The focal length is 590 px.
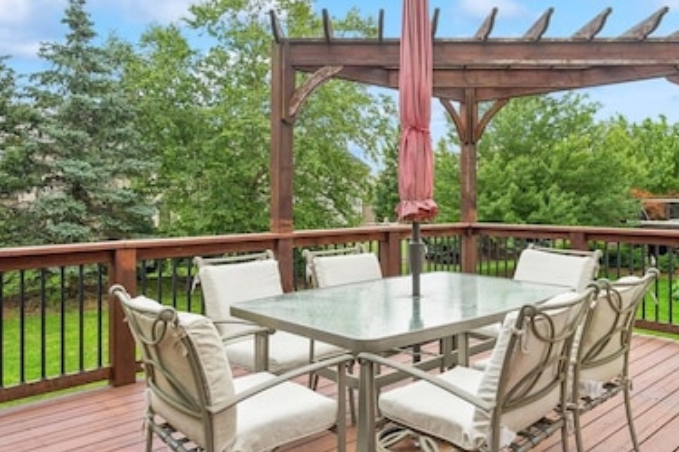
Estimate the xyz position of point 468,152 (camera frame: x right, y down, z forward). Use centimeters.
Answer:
(150, -86, 676)

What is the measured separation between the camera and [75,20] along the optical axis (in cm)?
1183

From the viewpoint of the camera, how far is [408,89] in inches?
136

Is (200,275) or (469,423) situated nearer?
(469,423)

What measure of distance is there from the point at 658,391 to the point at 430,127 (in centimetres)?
234

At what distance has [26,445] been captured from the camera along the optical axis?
3.27 m

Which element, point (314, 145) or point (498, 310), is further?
point (314, 145)

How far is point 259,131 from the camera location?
12.2 m

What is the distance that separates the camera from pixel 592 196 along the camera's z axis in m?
13.5

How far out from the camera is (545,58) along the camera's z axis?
494cm

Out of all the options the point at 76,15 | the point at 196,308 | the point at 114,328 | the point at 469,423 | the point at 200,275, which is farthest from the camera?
the point at 76,15

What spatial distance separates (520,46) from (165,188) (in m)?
9.78

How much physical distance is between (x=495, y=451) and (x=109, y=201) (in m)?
11.2

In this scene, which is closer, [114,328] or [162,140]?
[114,328]

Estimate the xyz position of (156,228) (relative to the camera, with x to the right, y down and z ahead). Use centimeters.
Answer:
(-398, 2, 1335)

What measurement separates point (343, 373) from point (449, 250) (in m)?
4.90

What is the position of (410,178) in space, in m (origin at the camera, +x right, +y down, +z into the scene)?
(0.41, -0.28, 3.41)

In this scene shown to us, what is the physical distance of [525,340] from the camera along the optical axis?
2.03 meters

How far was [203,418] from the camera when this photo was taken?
6.80 feet

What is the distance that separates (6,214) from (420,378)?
11.6 meters

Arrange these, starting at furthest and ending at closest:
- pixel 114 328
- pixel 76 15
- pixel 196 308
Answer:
pixel 76 15
pixel 196 308
pixel 114 328

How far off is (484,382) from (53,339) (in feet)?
27.7

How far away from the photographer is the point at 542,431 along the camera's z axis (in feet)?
7.59
